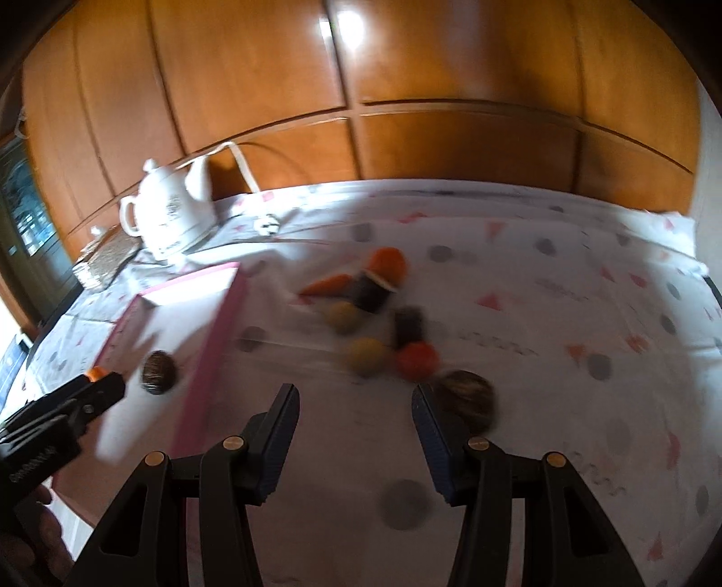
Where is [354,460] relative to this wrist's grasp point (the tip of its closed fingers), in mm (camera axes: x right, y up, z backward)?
(-1, -54, -25)

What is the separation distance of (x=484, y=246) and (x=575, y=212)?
0.221 metres

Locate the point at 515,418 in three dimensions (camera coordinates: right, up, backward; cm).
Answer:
(10.7, -7.0, -15.4)

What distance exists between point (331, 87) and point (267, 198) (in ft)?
0.746

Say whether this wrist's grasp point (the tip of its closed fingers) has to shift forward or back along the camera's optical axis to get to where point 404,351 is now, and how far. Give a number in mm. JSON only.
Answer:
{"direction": "forward", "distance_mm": 60}

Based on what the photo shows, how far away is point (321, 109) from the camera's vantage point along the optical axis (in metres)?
0.363

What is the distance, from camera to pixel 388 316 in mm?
241

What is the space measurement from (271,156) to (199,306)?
12.59 inches

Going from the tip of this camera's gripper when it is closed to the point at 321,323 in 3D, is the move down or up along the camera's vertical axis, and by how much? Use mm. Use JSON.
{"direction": "up", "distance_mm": 28}

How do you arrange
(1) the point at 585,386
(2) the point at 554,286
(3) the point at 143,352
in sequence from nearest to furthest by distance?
(1) the point at 585,386
(2) the point at 554,286
(3) the point at 143,352

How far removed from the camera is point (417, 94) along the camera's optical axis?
316 mm

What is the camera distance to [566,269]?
0.808 feet

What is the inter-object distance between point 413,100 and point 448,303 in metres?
0.329

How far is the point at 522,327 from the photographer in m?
0.207

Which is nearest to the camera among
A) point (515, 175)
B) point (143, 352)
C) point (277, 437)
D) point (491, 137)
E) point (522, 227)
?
point (277, 437)

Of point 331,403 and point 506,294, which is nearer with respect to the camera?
point 331,403

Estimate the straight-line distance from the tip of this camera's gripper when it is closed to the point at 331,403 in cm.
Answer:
6.6

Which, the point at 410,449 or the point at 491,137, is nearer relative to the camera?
the point at 410,449

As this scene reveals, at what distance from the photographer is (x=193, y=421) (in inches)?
6.64

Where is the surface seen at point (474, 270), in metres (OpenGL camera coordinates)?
(0.125, 0.046, -0.268)

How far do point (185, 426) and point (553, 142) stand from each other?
23.01 inches

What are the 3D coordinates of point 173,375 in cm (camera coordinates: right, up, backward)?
(-16.7, -5.7, -21.3)

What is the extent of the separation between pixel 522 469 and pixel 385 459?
0.340 feet

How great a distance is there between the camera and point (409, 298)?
0.835 feet

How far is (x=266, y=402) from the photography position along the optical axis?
7.56 inches

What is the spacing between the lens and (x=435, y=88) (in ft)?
0.987

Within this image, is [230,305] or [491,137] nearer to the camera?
[230,305]
